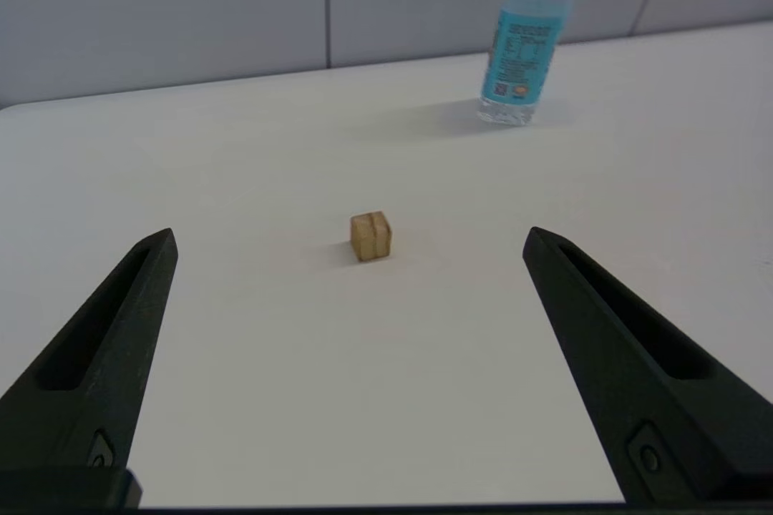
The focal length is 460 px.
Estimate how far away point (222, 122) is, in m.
0.498
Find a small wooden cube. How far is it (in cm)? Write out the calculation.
Pixel: (369, 236)
Edges: (365, 213), (376, 259)
Apparent span = √((376 - 365)² + (259 - 213)²) = 47 px
Real span ≈ 3.6 cm
Distance = focal length × real span / apparent span = 460 × 3.6 / 47 = 35.2 cm
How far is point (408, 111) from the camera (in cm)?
50.0
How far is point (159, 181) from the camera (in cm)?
43.3
